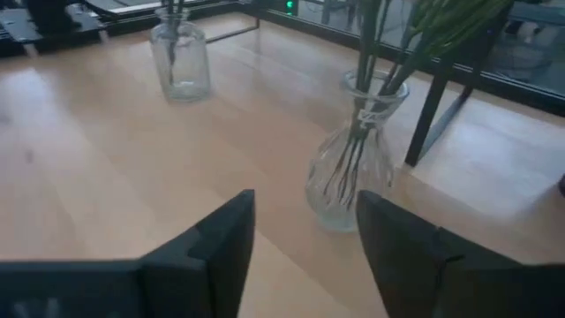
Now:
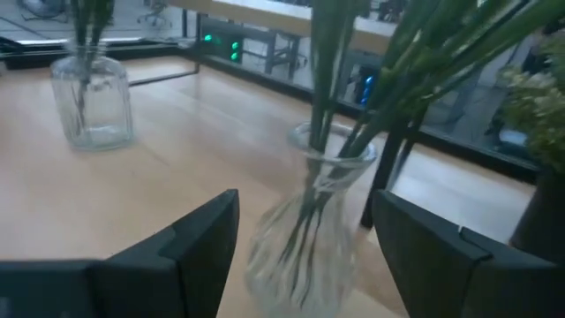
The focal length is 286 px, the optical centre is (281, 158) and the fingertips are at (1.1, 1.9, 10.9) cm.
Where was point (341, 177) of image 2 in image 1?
[381, 110]
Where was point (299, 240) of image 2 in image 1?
[347, 162]
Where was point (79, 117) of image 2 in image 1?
[170, 74]
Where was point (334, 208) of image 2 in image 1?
[374, 137]
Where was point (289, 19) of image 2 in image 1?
out of view
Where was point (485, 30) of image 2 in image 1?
out of view
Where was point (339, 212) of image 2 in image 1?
[378, 139]
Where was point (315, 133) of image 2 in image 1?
[361, 77]
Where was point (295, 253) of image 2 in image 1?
[343, 172]
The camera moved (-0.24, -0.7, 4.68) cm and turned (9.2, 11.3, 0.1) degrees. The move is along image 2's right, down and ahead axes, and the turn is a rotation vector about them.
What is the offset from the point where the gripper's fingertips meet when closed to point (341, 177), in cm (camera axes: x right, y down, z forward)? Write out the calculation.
Same point in image 1: (381, 110)
Lens distortion: small
Corrected for the turn = (381, 110) rotated by (-9.2, -11.3, -0.1) degrees = (320, 158)
Parallax in x = 320 − 341 = -21 px
Pixels from centre = 320 − 281 = 39 px
Depth = (focal length × move right − pixels from centre × move ahead) ÷ parallax = (286 × (-0.24) − 39 × 4.68) ÷ (-21) = (-68.64 − 182.52) ÷ (-21) = -251.16 ÷ (-21) = 12.0 cm
Right of the camera = (x − centre x) × depth ÷ focal length = (341 − 281) × 12.0 ÷ 286 = 2.5 cm
Down from the camera = (y − centre y) × depth ÷ focal length = (177 − 158) × 12.0 ÷ 286 = 0.8 cm
From the fingertips = (right, down, depth) − fingertips = (2.5, 0.8, 12.0) − (1.1, 1.9, 10.9) = (1.4, -1.1, 1.1) cm
If I closed now, would that point be between the fingertips? maybe
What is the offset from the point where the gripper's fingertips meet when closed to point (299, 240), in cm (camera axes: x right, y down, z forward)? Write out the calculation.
Same point in image 1: (347, 162)
Lens distortion: small
Corrected for the turn = (347, 162) rotated by (-9.2, -11.3, -0.1) degrees = (290, 208)
Parallax in y = 208 − 240 = -32 px
Pixels from centre = 208 − 158 = 50 px
Depth = (focal length × move down − pixels from centre × move ahead) ÷ parallax = (286 × (-0.7) − 50 × 4.68) ÷ (-32) = (-200.2 − 234) ÷ (-32) = -434.2 ÷ (-32) = 13.6 cm
Right of the camera = (x − centre x) × depth ÷ focal length = (299 − 281) × 13.6 ÷ 286 = 0.9 cm
Down from the camera = (y − centre y) × depth ÷ focal length = (240 − 158) × 13.6 ÷ 286 = 3.9 cm
From the fingertips = (right, down, depth) − fingertips = (0.9, 3.9, 13.6) − (1.1, 1.9, 10.9) = (-0.2, 2.0, 2.7) cm
If I closed now, would that point be between the fingertips? no
